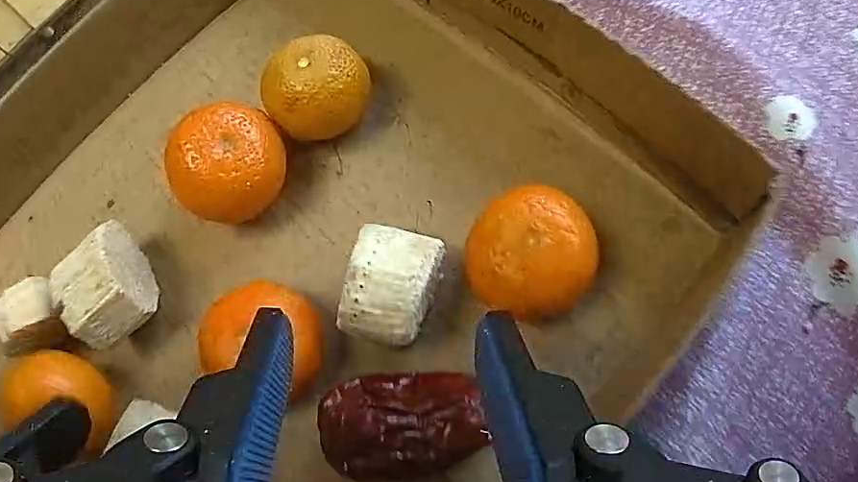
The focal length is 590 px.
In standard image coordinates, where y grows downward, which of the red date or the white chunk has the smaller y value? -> The white chunk.
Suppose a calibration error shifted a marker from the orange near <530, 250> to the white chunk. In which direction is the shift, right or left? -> Left.
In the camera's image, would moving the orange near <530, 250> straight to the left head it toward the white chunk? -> Yes.
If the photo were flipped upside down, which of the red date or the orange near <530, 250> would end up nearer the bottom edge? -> The orange.
